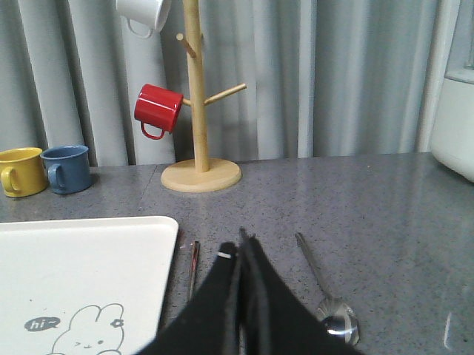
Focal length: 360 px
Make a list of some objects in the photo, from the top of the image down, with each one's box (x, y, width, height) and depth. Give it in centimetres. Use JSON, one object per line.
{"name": "gray curtain", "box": [0, 0, 437, 166], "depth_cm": 73.9}
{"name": "wooden mug rack", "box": [161, 0, 86, 192], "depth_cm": 66.7}
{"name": "white appliance", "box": [430, 1, 44, 181], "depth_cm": 61.8}
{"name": "red mug", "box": [134, 84, 49, 56], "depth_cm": 60.7}
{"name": "blue mug", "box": [41, 145, 51, 49], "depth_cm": 60.9}
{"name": "yellow mug", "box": [0, 147, 47, 50], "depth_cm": 60.9}
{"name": "white tray", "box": [0, 216, 178, 139], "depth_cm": 39.2}
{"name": "metal spoon", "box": [295, 232, 64, 113], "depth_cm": 33.6}

